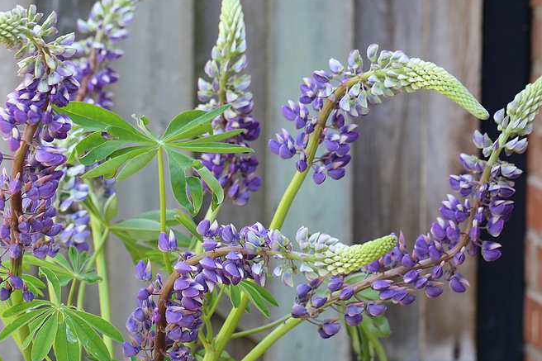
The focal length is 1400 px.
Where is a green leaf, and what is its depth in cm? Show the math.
Location: (208, 147)
Edge pixels: (167, 144), (251, 149)
Size in the image = √((251 − 167)² + (149 − 144)²) = 84 px
Real size ≈ 5.7 cm
Distance from the camera = focal length × real size / size in the image = 1400 × 5.7 / 84 = 95.0 cm
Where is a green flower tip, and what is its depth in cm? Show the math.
Location: (443, 85)
Edge pixels: (407, 63), (489, 115)
Size in the image = √((489 − 407)² + (115 − 63)²) = 97 px
Real size ≈ 6.2 cm
Distance from the camera = focal length × real size / size in the image = 1400 × 6.2 / 97 = 89.5 cm
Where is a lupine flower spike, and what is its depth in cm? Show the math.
Location: (26, 148)
Edge pixels: (6, 299), (33, 7)
Size in the image = √((33 − 6)² + (299 − 7)²) = 293 px
Real size ≈ 19.0 cm
Distance from the camera = focal length × real size / size in the image = 1400 × 19.0 / 293 = 90.8 cm
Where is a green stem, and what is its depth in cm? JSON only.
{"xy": [107, 317], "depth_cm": 106.8}
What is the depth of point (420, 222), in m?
1.672
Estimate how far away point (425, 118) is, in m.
1.659
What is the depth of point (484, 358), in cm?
169.9
